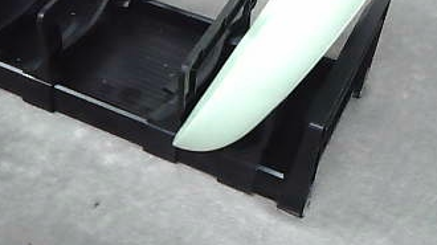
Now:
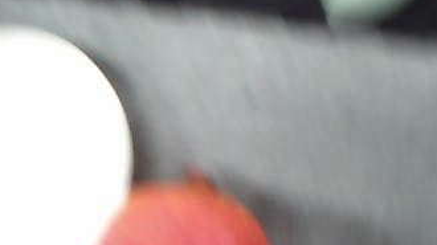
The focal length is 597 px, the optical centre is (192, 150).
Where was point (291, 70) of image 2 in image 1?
[137, 191]
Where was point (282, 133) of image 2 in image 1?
[117, 242]
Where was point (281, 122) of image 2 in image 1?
[118, 232]
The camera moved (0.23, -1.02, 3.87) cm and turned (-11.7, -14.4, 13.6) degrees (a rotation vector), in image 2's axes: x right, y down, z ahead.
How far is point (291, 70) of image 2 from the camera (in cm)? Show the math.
Match in image 1: (137, 191)
Lens distortion: small
With the camera's turn undone = (137, 191) rotated by (11.7, 14.4, -13.6) degrees = (284, 63)
Disparity in x = 284 - 291 = -7 px, too small to triangulate
Estimated depth ≈ 31.1 cm
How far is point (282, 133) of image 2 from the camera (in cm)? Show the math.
Match in image 1: (117, 242)
Lens distortion: small
With the camera's turn undone = (117, 242) rotated by (11.7, 14.4, -13.6) degrees = (276, 117)
Disparity in y = 117 - 133 = -16 px
Pixels from centre = 117 - 150 = -33 px
Depth = (focal length · move down - pixels from centre · move ahead) / disparity = (597 · (-1.02) - (-33) · 3.87) / (-16) = (-608.94 - (-127.71)) / (-16) = -481.23 / (-16) = 30.1 cm
